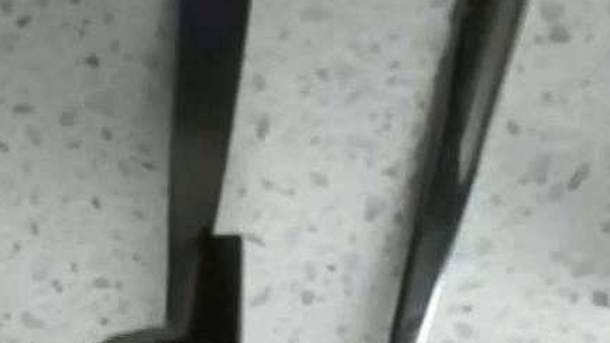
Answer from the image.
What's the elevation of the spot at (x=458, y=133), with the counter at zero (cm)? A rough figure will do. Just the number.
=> 0
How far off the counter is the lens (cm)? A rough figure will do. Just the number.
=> 17
